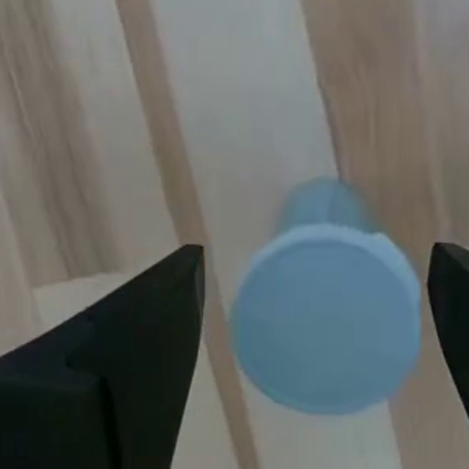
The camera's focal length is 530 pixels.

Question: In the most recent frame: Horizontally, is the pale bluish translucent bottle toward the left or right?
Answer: right

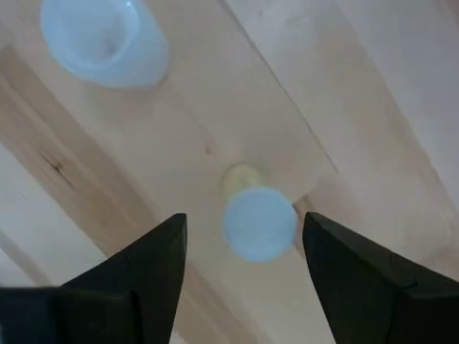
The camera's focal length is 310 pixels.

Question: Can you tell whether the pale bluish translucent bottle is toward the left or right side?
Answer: left

